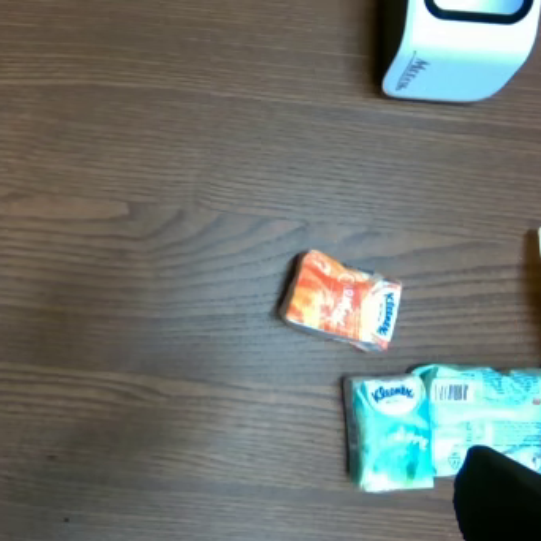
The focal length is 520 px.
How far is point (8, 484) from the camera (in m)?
0.35
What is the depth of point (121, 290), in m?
0.37
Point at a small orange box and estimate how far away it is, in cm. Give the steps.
Pixel: (342, 302)
Edge pixels: (291, 283), (395, 322)
Size in the image = sqrt((395 - 291)**2 + (322 - 283)**2) = 111 px
Real size ~ 7.6 cm
Depth = focal length * real size / size in the image = 520 * 7.6 / 111 = 35.6 cm
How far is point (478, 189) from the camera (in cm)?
39.2
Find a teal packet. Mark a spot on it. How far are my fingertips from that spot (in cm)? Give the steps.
Where the fingertips would meet: at (208, 468), depth ~ 9.5 cm
Teal packet: at (385, 401), depth ~ 34.6 cm
Forward = object depth - fingertip depth = 34.6 - 9.5 = 25.1 cm
Right of the fingertips ~ 11.7 cm
Down from the fingertips ~ 4.3 cm
Distance = sqrt(forward**2 + right**2 + down**2) = sqrt(25.1**2 + 11.7**2 + 4.3**2) = 28.0 cm
